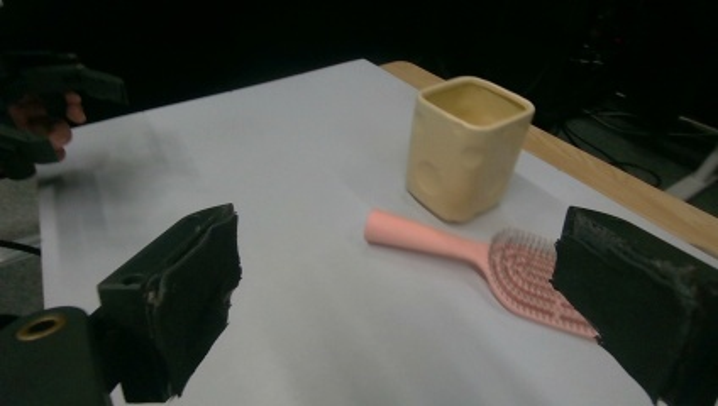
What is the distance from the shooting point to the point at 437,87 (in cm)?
33.2

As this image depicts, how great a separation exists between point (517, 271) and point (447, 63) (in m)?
1.395

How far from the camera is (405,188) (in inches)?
15.55

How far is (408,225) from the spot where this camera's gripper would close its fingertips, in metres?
0.206

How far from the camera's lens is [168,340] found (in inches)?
2.47

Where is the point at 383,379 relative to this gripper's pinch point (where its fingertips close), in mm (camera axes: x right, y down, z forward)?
(8, 113, 134)

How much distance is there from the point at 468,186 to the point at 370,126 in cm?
21.0

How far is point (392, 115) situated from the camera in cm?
51.2

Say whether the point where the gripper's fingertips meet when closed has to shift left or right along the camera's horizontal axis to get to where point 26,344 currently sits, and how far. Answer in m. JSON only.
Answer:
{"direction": "left", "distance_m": 0.058}

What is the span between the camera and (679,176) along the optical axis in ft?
4.680

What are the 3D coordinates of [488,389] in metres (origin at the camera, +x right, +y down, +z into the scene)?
(0.086, 0.124, 0.242)

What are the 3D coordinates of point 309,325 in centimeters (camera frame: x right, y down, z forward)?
(-3.7, 9.2, 27.5)

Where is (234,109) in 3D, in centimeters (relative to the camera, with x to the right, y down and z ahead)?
(-17.5, -13.2, 51.8)

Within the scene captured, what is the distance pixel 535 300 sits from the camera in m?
0.280

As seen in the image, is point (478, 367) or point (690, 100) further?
point (690, 100)

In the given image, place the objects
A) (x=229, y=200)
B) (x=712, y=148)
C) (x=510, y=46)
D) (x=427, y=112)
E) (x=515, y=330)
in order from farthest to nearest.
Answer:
(x=712, y=148), (x=510, y=46), (x=229, y=200), (x=427, y=112), (x=515, y=330)

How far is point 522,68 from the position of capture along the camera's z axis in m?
1.446

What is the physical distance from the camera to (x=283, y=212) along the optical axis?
0.366m

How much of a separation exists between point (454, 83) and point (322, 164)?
169mm

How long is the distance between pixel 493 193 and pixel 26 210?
1.496m

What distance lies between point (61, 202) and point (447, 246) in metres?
0.384

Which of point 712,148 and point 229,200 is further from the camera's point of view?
point 712,148

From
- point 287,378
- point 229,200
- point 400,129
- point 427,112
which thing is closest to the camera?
point 287,378

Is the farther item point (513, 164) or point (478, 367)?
point (513, 164)

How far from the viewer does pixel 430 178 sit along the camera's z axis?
1.110 ft

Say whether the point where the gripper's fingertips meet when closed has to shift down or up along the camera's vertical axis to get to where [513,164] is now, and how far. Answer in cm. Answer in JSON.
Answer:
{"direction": "up", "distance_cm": 4.1}

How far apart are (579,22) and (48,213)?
173.2cm
